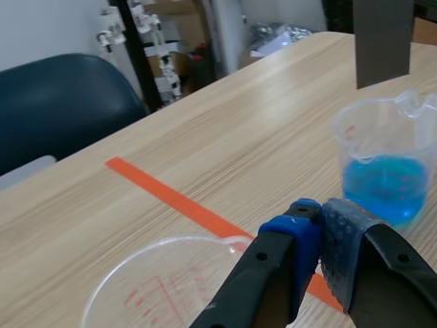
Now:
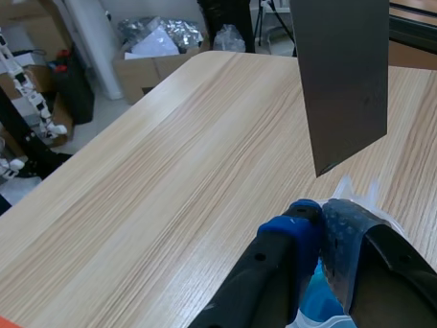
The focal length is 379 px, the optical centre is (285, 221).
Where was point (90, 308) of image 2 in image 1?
[198, 172]
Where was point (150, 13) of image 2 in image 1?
[280, 20]
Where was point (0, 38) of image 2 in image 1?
[158, 25]
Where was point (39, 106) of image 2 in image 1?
[173, 85]
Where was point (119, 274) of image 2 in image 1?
[222, 157]
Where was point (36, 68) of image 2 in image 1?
[178, 55]
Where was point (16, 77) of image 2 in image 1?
[162, 58]
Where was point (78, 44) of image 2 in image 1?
[214, 41]
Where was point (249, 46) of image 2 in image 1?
hidden
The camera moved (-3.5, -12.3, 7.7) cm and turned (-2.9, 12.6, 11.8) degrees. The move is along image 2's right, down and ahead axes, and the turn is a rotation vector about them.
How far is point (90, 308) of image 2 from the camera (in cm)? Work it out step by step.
Same point in image 1: (198, 172)
Lens distortion: small
With the camera's turn undone = (198, 172) rotated by (2.9, -12.6, -11.8) degrees = (92, 177)
Disparity in y = 177 − 308 = -131 px
Pixels from centre = 177 − 221 = -44 px
Depth = (focal length × move down − pixels from centre × move ahead) ÷ disparity = (379 × (-12.3) − (-44) × 7.7) ÷ (-131) = (-4661.7 − (-338.8)) ÷ (-131) = -4322.9 ÷ (-131) = 33.0 cm
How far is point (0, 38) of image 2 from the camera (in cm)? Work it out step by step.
Same point in image 1: (158, 25)
Lens distortion: small
With the camera's turn undone = (158, 25) rotated by (2.9, -12.6, -11.8) degrees = (3, 18)
Disparity in y = 18 − 38 = -20 px
Pixels from centre = 18 − 221 = -203 px
Depth = (focal length × move down − pixels from centre × move ahead) ÷ disparity = (379 × (-12.3) − (-203) × 7.7) ÷ (-20) = (-4661.7 − (-1563.1)) ÷ (-20) = -3098.6 ÷ (-20) = 154.9 cm
